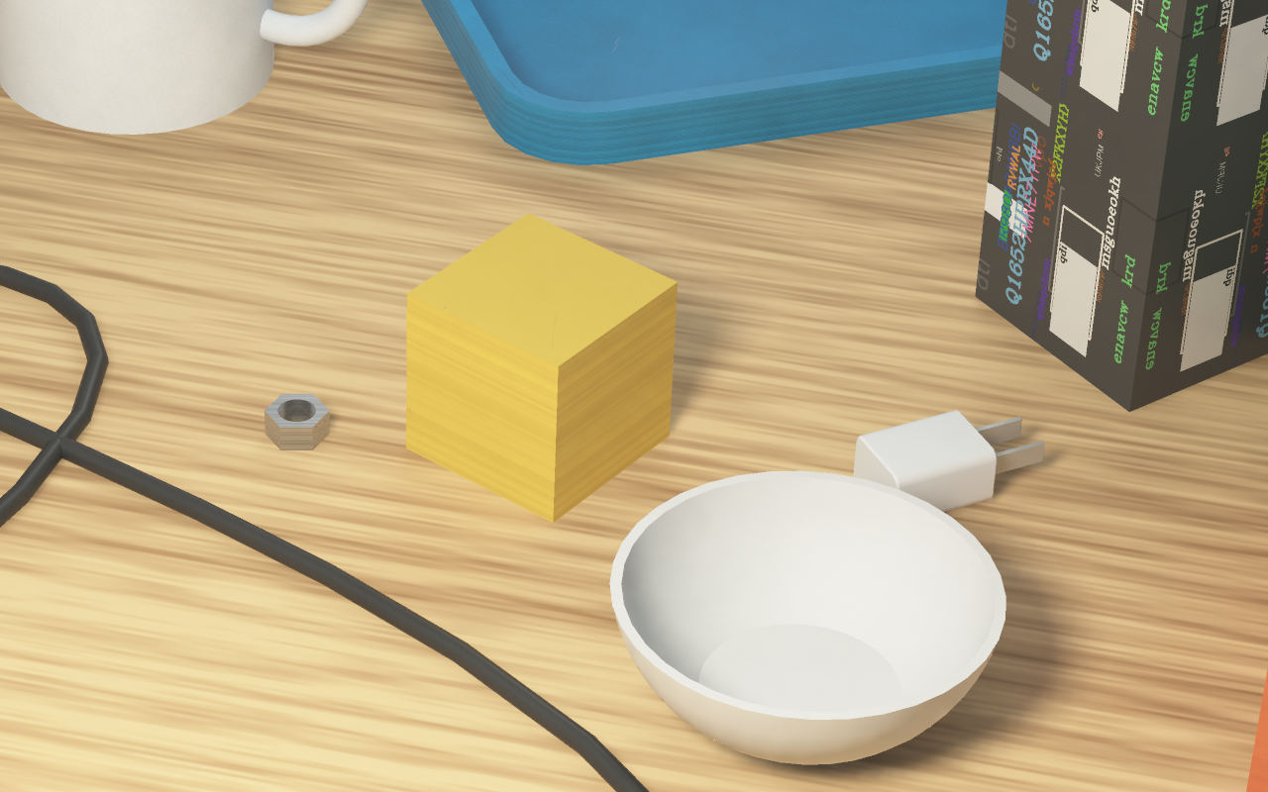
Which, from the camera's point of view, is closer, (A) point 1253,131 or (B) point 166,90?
(A) point 1253,131

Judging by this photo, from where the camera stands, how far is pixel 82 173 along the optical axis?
1.230 m

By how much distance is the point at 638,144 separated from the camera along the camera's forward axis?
4.084 feet

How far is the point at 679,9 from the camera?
1321 millimetres

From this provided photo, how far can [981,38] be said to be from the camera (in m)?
1.313

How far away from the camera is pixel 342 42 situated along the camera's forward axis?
130.1cm

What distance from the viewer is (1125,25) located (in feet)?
3.573

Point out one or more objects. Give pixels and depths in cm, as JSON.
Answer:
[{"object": "plug", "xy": [942, 458], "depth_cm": 109.4}, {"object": "nut", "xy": [296, 422], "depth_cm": 111.3}]

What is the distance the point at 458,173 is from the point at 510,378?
17.6 centimetres

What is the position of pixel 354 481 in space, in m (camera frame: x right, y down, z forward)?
(-0.079, 0.024, 1.105)

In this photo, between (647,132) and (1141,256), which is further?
(647,132)

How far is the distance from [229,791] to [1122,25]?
0.329 meters

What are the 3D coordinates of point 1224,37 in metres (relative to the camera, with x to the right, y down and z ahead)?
(0.164, -0.100, 1.082)

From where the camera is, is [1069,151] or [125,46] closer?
[1069,151]

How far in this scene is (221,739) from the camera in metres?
1.014

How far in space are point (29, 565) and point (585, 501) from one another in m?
0.157

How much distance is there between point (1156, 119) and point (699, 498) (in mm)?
172

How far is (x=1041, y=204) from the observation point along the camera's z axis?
1.148 metres
